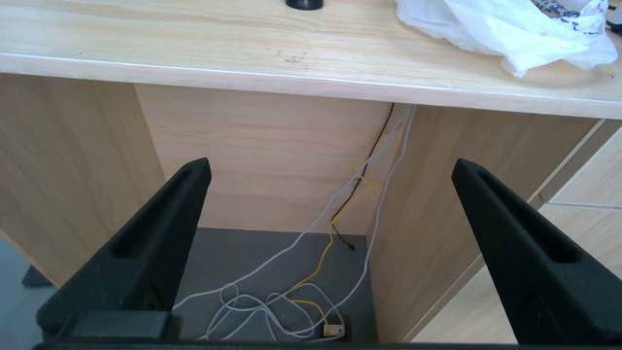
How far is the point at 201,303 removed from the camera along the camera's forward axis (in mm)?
1085

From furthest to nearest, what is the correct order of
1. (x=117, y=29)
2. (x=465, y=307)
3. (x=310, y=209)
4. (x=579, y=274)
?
1. (x=310, y=209)
2. (x=465, y=307)
3. (x=117, y=29)
4. (x=579, y=274)

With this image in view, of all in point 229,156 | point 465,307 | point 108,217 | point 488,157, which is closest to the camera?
point 488,157

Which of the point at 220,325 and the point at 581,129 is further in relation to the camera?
the point at 220,325

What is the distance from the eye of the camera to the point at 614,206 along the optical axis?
1.479ft

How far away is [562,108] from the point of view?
0.32 m

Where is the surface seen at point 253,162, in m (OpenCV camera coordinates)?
(-0.167, -0.064, 1.014)

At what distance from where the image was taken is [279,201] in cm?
115.0

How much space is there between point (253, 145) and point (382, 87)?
0.69 metres

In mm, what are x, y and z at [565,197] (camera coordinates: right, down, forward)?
(352, 19, 429)

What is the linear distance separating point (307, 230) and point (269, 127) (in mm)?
505

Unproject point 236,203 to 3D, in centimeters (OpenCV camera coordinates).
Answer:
(-25.0, 7.3, 116.2)

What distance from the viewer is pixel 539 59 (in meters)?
0.30

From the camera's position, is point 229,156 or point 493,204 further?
point 229,156

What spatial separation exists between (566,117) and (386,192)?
67.1 cm

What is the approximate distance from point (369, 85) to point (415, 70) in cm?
6.0

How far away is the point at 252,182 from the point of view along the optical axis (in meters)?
1.08

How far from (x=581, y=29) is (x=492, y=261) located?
321 mm

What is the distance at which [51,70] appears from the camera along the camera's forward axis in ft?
0.97

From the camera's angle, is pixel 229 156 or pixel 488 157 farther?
pixel 229 156

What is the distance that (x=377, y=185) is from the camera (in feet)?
3.49

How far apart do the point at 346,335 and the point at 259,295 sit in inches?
12.57

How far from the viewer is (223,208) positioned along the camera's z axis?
118.8cm
